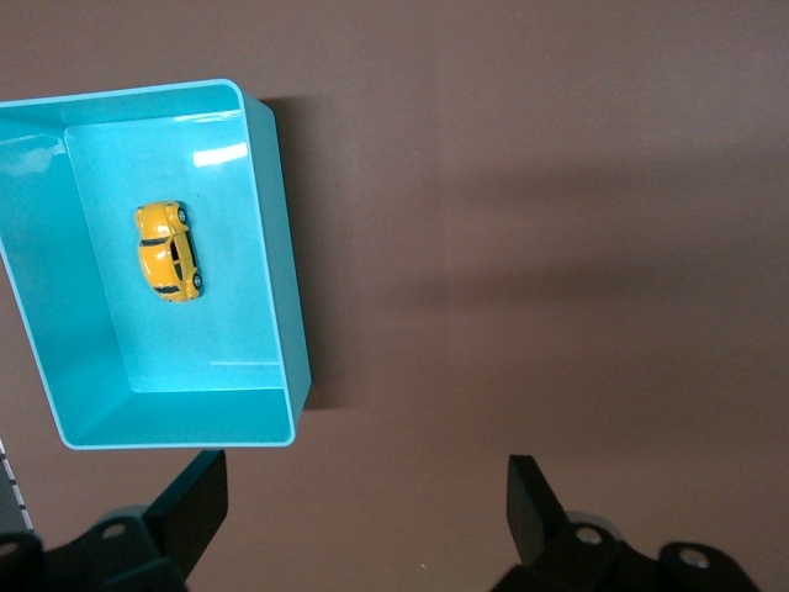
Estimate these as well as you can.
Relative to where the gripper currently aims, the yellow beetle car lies 22.3 centimetres to the left and 7.6 centimetres up.
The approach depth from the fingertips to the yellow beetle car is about 32.3 centimetres.
